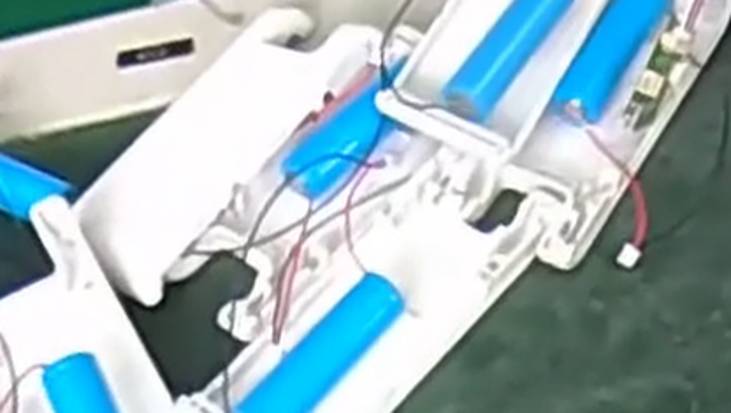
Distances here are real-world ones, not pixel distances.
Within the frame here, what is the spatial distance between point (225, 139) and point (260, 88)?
20mm

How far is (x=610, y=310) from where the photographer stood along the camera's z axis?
356 millimetres

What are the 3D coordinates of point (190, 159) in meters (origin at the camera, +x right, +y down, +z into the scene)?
(-0.047, -0.013, 0.377)

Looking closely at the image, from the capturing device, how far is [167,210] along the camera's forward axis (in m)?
0.37

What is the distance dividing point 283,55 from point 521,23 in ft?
0.22

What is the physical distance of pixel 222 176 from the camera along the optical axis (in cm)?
37.5

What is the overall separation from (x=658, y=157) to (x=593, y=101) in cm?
2.4

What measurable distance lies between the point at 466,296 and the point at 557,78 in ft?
0.23

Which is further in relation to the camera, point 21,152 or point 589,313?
point 21,152

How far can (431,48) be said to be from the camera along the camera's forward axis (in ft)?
1.27

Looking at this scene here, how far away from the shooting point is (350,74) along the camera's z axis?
15.48 inches

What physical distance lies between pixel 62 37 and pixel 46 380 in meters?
0.13

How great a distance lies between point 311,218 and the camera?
36.8 cm

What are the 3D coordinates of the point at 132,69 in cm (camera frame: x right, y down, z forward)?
(-7.0, -4.1, 42.2)

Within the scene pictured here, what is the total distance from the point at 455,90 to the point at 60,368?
125 mm

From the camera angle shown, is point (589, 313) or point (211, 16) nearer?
point (589, 313)

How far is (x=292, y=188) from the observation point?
37.4cm

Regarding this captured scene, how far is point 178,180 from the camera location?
37.4 cm

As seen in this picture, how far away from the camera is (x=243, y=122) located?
1.258 feet

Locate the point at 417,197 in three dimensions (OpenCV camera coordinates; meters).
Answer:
(0.014, -0.002, 0.374)
